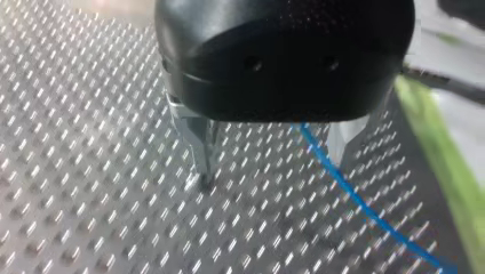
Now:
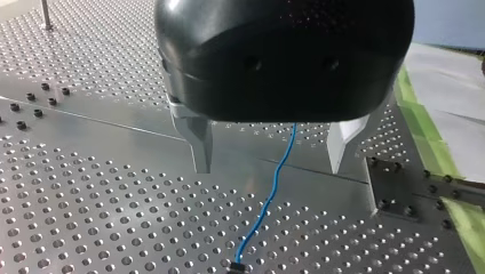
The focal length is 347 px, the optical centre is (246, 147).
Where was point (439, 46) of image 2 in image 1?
out of view
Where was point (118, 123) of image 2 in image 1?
out of view
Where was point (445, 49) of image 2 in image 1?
out of view
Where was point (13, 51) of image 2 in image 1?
out of view
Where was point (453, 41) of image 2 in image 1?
out of view
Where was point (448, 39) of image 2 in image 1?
out of view
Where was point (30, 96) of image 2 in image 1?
out of view
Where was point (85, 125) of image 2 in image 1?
out of view
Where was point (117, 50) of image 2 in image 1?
out of view
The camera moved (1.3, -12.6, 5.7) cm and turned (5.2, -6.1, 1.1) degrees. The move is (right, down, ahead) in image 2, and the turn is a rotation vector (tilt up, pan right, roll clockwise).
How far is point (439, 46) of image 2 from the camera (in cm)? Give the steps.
Same point in image 1: out of view, so can't triangulate
Estimated depth: about 99.8 cm
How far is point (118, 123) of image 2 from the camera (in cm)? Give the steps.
Same point in image 1: out of view, so can't triangulate
Estimated depth: about 44.2 cm
